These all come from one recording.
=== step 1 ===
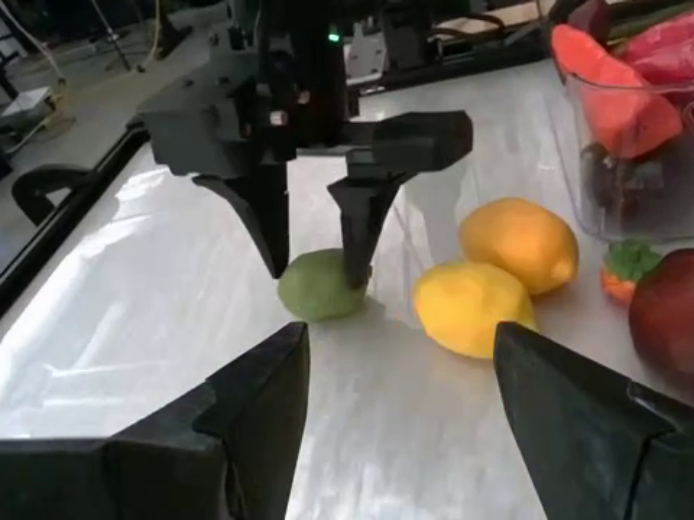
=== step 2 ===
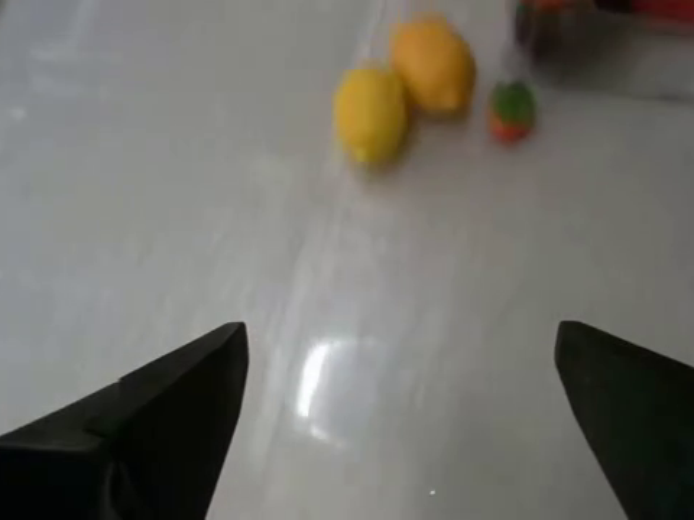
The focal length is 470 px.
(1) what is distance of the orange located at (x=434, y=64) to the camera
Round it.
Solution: Around 29 cm
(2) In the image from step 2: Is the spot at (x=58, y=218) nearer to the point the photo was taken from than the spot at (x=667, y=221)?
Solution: No
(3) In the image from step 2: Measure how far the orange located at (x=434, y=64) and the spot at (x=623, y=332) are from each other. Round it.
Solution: Around 20 cm
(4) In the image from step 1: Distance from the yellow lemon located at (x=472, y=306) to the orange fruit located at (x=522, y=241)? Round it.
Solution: Around 5 cm
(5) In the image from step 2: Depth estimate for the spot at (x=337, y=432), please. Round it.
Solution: Around 28 cm
